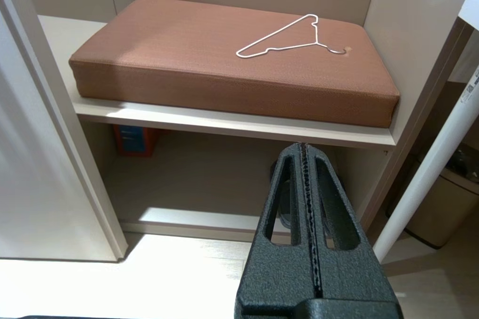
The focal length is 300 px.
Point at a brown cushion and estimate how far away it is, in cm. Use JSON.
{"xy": [159, 59], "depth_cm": 61.1}
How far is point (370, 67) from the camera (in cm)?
69.5
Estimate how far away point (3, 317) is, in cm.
68.0
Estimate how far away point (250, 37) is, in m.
0.731
